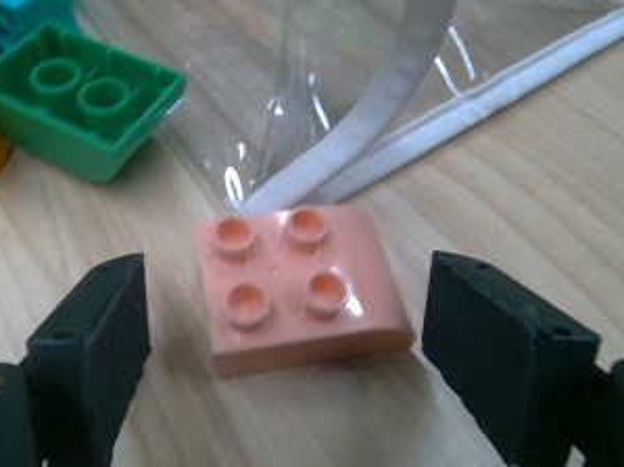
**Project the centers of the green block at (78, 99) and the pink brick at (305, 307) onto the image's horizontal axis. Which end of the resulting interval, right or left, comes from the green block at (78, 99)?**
left

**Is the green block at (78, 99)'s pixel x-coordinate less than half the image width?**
yes

